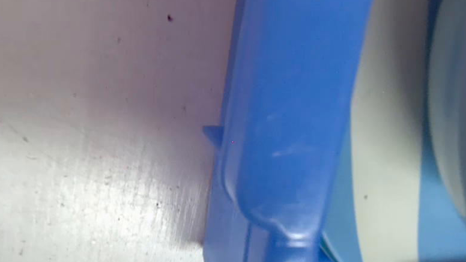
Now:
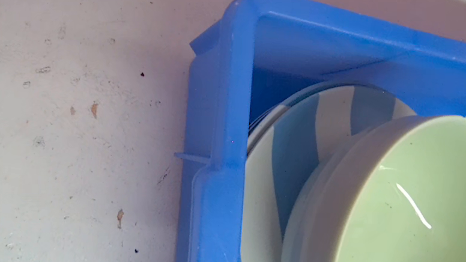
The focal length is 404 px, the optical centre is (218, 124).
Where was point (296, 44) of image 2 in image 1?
out of view
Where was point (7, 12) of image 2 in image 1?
out of view
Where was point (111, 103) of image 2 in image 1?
out of view
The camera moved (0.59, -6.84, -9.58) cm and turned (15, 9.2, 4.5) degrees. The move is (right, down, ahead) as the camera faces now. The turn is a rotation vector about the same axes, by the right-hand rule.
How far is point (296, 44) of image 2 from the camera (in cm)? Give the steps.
Same point in image 1: out of view, so can't triangulate
Depth ≈ 21.8 cm
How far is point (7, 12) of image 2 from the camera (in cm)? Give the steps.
Same point in image 1: out of view, so can't triangulate
Depth ≈ 22.5 cm
